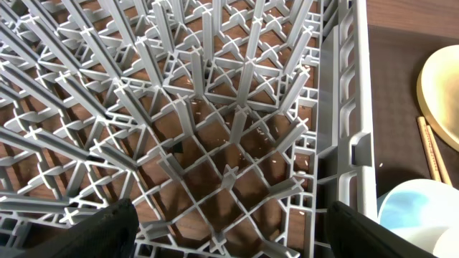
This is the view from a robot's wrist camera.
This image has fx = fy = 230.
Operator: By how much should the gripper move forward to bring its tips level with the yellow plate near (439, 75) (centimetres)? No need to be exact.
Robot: 26
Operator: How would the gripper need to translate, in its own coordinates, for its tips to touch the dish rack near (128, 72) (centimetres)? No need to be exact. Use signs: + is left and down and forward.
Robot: (13, -1, 22)
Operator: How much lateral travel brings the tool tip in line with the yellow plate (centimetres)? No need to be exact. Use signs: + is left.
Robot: -29
